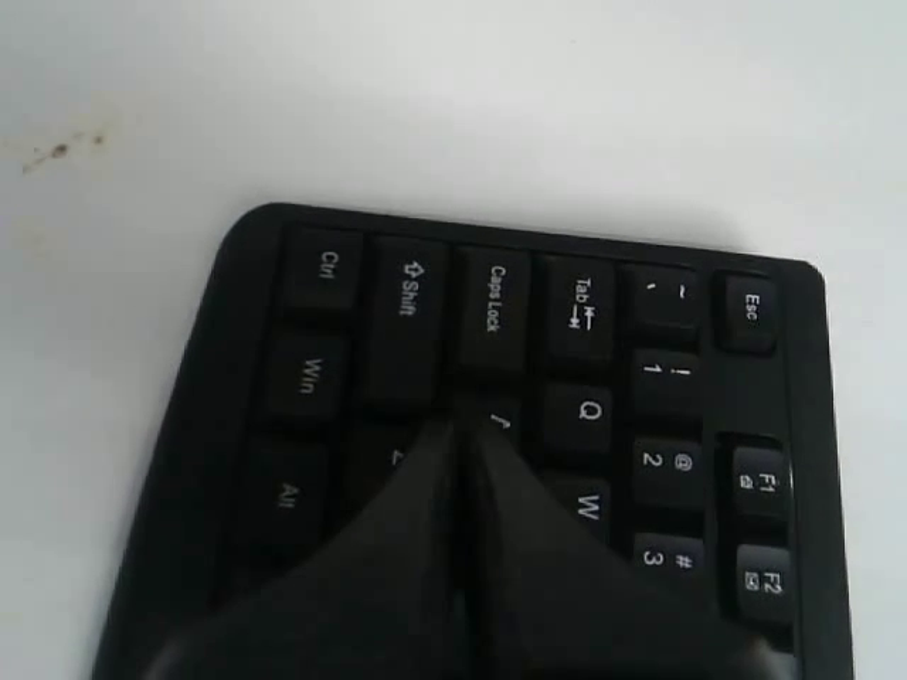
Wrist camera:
Question: Relative to the claw's center line in the wrist camera, how far up or down is the keyboard at (656,376)?
Answer: 9 millimetres up

Question: Measure the sideways offset of the keyboard at (656,376) from the jaws.
Answer: 42 millimetres right

Question: How far must the jaws travel forward to reach the level of the keyboard at (656,376)?
Answer: 34 millimetres

